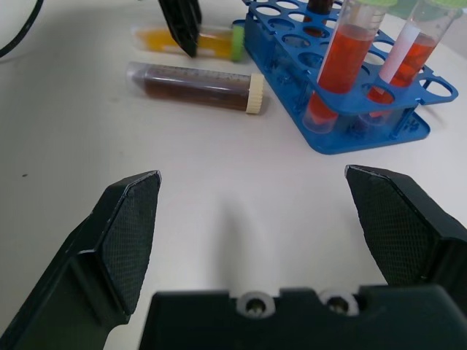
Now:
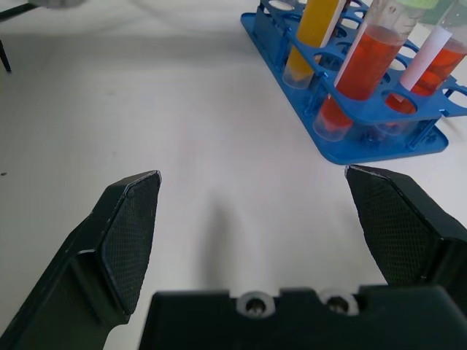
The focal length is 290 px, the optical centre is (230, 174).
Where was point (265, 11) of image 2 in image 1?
[254, 17]
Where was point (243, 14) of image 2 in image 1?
[234, 22]
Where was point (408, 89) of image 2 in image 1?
[387, 81]
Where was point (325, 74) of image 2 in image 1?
[308, 71]
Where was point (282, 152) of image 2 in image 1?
[273, 146]
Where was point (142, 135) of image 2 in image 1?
[144, 136]
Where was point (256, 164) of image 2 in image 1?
[249, 157]
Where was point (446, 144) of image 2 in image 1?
[428, 131]
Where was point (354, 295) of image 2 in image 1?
on the gripper
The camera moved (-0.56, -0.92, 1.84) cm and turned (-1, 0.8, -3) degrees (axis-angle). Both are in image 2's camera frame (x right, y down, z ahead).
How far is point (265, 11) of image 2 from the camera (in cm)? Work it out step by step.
Match in image 1: (254, 17)
Lens distortion: small
Corrected for the turn = (254, 17) rotated by (1, -0.8, 3) degrees = (259, 12)
Parallax in x = 259 - 265 = -6 px, too small to triangulate
Depth by eye ≈ 28.6 cm
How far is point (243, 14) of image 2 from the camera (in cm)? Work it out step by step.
Match in image 1: (234, 22)
Lens distortion: small
Corrected for the turn = (234, 22) rotated by (1, -0.8, 3) degrees = (238, 16)
Parallax in x = 238 - 243 = -5 px, too small to triangulate
Depth by eye ≈ 34.1 cm
